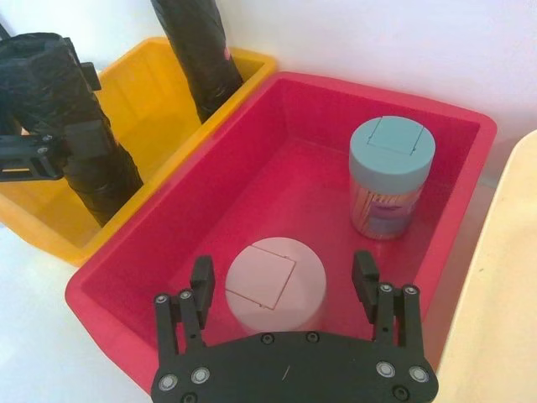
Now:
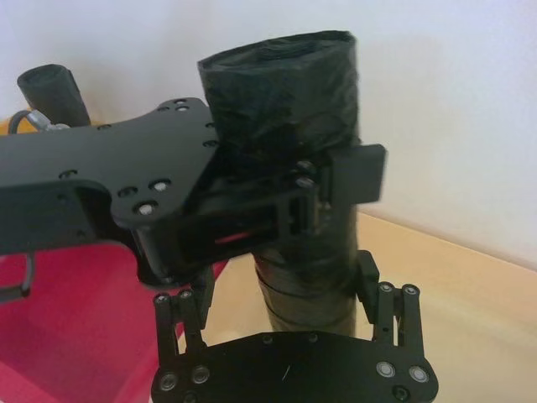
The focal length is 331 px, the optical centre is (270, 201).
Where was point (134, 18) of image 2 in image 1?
out of view
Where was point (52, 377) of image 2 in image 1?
hidden
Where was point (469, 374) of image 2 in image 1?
out of view
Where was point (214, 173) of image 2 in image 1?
moved
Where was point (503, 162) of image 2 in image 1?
out of view
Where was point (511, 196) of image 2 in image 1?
out of view
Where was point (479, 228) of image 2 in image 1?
out of view
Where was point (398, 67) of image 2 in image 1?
out of view
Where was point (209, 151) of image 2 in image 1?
moved
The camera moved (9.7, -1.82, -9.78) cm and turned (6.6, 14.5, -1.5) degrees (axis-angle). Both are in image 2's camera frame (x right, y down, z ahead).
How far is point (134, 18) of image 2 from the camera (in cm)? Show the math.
In image 1: out of view, so can't triangulate
Depth by eye ≈ 30.2 cm
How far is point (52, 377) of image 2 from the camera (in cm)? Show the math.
In image 1: hidden, so can't triangulate
Depth by eye ≈ 28.9 cm
